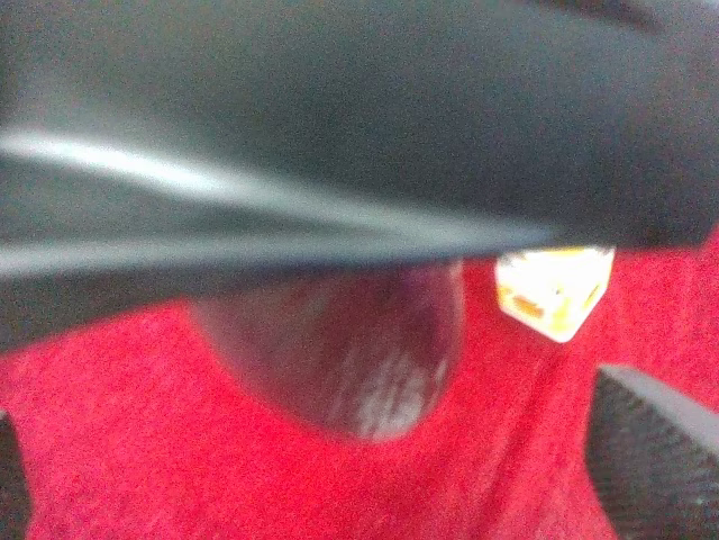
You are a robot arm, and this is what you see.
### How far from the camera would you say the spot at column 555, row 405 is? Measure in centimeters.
34.5cm

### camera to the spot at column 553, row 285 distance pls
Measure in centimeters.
31.5cm

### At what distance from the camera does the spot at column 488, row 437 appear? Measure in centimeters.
34.4cm

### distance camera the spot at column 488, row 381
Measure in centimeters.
35.7cm

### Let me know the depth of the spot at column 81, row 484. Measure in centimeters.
37.6cm

